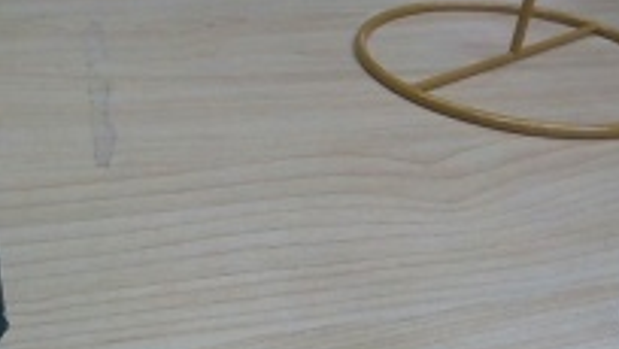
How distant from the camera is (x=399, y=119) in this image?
0.929 feet

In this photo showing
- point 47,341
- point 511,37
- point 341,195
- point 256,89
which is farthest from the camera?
point 511,37

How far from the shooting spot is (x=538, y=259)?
0.694 feet

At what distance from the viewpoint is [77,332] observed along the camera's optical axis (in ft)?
0.554

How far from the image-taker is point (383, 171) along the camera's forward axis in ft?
0.814

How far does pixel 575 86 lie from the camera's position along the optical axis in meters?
0.325

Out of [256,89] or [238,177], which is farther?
[256,89]

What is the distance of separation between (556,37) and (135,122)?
0.235 meters

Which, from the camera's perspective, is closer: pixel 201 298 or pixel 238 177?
pixel 201 298

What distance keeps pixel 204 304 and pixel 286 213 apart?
1.99 inches

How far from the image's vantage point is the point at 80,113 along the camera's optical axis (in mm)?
269

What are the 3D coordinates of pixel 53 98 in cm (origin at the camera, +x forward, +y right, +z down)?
(27.8, -11.1, -3.3)

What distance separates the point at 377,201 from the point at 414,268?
0.035m

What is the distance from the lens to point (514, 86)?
12.61 inches

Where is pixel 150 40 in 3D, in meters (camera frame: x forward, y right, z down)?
(0.339, -0.084, -0.070)

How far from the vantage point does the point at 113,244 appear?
0.656 ft

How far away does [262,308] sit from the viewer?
183mm

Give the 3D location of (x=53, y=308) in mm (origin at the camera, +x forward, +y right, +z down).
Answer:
(176, -71, 37)

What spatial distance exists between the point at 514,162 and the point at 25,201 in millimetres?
180

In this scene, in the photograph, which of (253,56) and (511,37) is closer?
(253,56)

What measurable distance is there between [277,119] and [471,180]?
82 mm

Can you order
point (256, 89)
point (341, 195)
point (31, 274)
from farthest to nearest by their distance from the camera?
point (256, 89) > point (341, 195) > point (31, 274)

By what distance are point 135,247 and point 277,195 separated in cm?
5.4
